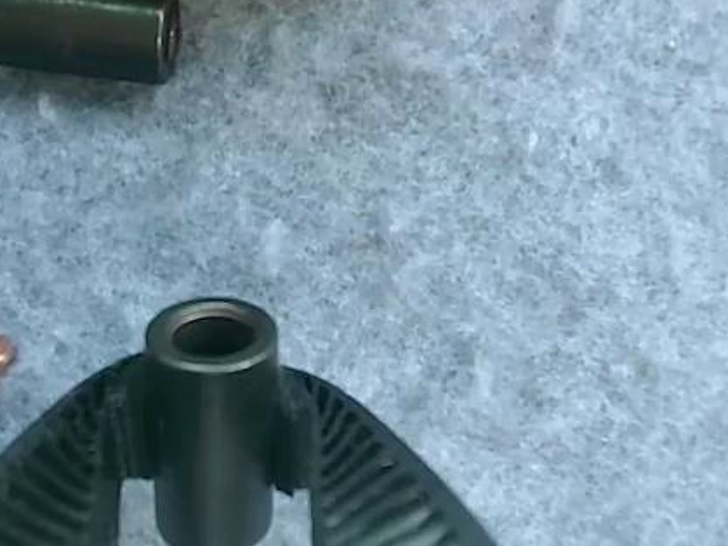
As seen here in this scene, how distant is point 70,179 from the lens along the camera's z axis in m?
0.142

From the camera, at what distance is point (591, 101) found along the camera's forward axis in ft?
0.503

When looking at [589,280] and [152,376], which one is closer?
[152,376]

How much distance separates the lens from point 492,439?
5.80 inches

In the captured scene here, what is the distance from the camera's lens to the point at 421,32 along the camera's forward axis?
15.1cm

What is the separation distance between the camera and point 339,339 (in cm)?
14.5

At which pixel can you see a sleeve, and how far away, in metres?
(207, 346), 0.115 metres

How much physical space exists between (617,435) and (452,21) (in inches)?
3.30

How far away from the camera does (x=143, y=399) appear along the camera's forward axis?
0.360 feet

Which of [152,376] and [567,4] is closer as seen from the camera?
[152,376]

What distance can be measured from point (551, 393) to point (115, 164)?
9.2cm

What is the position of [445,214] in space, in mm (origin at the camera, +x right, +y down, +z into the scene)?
(15, -11, 149)

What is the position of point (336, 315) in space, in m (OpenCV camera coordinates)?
(-0.005, 0.008, 0.146)

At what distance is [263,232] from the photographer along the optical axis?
14.5 cm

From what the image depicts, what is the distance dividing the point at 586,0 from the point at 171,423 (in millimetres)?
112

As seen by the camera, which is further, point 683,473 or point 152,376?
point 683,473

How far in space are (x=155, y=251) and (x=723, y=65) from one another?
0.115 m

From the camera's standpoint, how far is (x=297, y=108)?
147 mm
